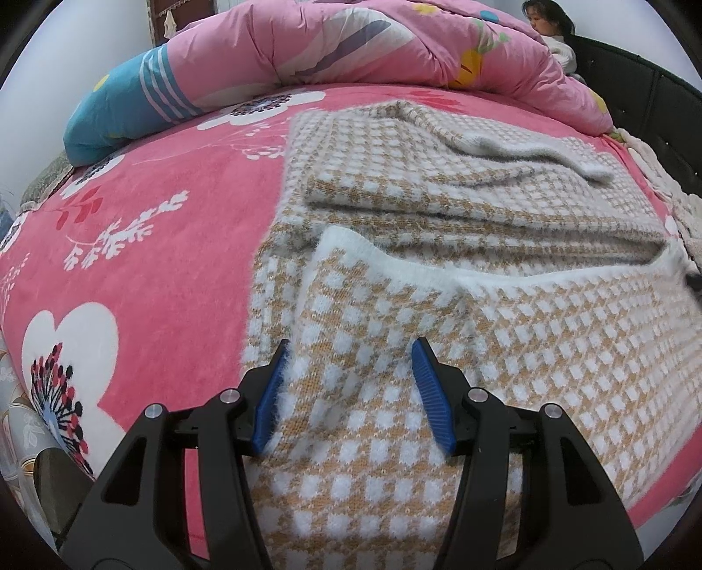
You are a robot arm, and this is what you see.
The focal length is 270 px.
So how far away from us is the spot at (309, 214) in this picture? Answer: 14.9 cm
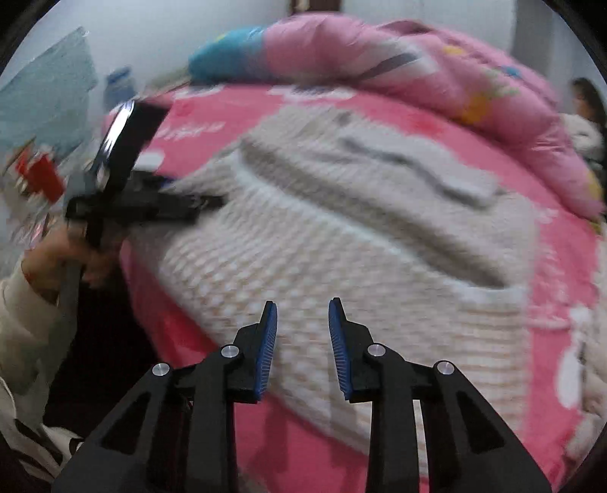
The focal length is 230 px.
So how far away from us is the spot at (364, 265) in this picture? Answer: 17.1 cm
